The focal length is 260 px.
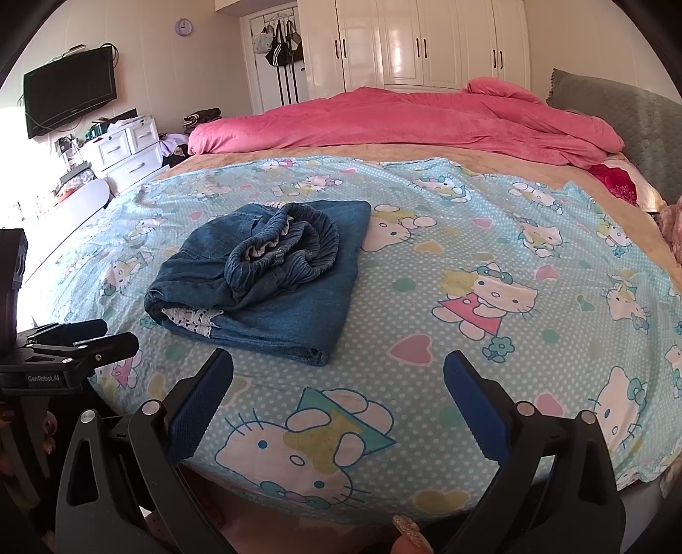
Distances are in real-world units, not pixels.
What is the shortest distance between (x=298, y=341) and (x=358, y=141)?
2.310ft

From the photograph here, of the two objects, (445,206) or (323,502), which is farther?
(445,206)

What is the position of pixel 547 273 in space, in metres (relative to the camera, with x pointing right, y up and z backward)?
(0.232, 0.007, -0.222)

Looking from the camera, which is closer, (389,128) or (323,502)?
(323,502)

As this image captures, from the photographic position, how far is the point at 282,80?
2590mm

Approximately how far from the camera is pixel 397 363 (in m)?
0.17

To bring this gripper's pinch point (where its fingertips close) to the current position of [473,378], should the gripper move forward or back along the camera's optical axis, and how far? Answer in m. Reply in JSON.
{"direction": "back", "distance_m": 0.045}

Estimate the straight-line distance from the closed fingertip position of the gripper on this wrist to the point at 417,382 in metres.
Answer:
0.07

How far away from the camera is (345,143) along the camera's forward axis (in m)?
0.71

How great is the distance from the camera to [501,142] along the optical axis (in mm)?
661

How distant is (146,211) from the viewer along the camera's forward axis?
1.558 feet

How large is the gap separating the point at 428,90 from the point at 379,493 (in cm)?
288.8

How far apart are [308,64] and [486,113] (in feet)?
7.25

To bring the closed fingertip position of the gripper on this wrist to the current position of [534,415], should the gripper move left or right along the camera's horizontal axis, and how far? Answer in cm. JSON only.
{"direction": "right", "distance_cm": 6.0}

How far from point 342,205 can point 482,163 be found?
0.48 metres

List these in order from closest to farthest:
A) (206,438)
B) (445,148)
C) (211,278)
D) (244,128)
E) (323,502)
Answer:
(323,502) < (206,438) < (211,278) < (445,148) < (244,128)

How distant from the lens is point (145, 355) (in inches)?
7.68

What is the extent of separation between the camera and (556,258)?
0.783 ft

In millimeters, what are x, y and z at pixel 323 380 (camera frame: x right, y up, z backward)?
(-10, -69, -171)

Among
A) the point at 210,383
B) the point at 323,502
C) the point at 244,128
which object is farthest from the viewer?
the point at 244,128

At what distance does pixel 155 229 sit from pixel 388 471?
0.52 metres

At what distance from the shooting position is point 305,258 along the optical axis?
0.716 ft

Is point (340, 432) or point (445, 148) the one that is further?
point (445, 148)

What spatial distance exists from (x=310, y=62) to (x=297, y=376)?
297.7 cm

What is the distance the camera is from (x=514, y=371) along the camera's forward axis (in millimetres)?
146

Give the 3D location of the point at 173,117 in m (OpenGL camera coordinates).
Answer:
(-1.482, 1.460, -1.650)

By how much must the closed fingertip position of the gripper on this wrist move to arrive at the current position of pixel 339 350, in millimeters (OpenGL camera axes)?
(-1, -15, -58)
